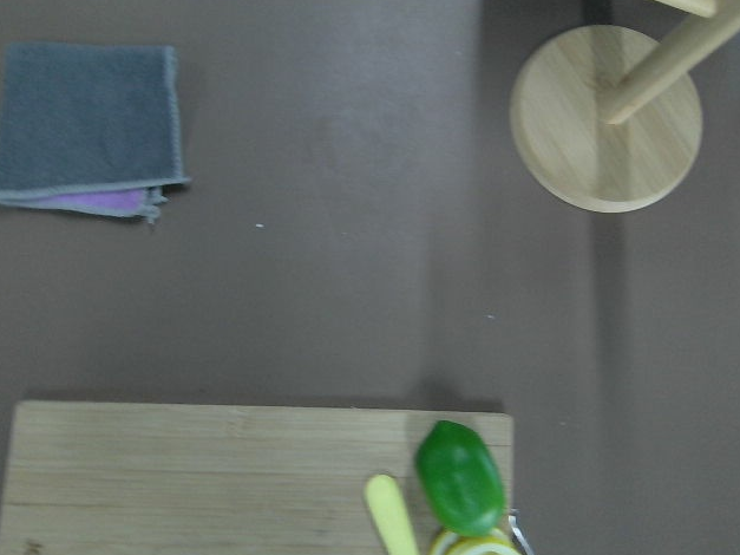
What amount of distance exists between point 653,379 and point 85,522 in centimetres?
40.0

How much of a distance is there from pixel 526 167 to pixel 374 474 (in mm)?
251

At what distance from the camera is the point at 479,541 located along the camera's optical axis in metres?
0.344

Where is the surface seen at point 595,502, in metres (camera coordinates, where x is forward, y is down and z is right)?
(0.383, 0.158, 0.158)

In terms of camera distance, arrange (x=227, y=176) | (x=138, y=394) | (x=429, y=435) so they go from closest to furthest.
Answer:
1. (x=429, y=435)
2. (x=138, y=394)
3. (x=227, y=176)

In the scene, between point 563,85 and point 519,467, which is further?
point 563,85

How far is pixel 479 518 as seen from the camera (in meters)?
0.321

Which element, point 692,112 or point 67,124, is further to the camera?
point 692,112

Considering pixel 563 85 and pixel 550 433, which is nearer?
pixel 550 433

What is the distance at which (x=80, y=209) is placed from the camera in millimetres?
385

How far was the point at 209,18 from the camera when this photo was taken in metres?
0.421

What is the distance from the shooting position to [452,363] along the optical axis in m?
0.392

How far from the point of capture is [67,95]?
15.48 inches

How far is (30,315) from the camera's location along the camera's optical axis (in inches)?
14.92

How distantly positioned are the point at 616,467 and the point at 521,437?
2.82 inches

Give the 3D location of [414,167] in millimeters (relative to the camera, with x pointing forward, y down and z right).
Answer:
(413, -84, 34)

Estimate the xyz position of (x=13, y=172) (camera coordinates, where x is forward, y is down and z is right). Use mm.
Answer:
(381, -73, -249)

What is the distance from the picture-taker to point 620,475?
15.22 inches

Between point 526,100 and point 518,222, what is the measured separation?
0.092 meters

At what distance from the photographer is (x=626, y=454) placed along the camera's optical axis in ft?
1.277

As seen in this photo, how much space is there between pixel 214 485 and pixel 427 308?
18.7 centimetres

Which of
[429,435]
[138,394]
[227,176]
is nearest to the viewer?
[429,435]

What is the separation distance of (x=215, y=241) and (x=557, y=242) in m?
0.253
